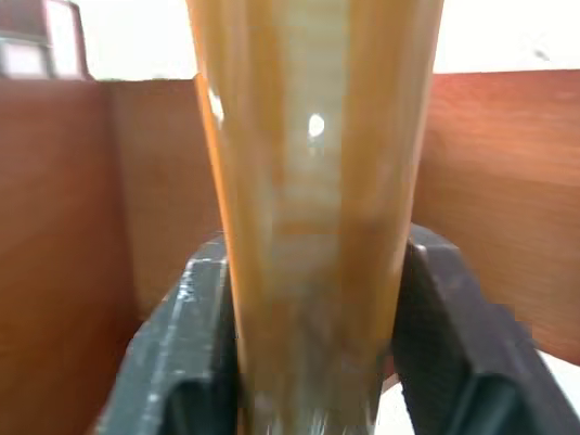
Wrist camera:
<question>Could you tell me how far apart point (290, 417) and point (415, 257) really are? Tell me briefly.</question>
<answer>A string stretched from point (290, 417) to point (415, 257) would measure 1.3 in.</answer>
<question>Depth of point (291, 379) from the viewer? Tell me briefly.</question>
<answer>From the viewpoint of this photo, point (291, 379) is 2.4 in away.</answer>
<question>What's the distance to point (290, 417) from the camera position? Tell me briefly.</question>
<answer>The z-distance from the camera to point (290, 417) is 2.5 in.</answer>
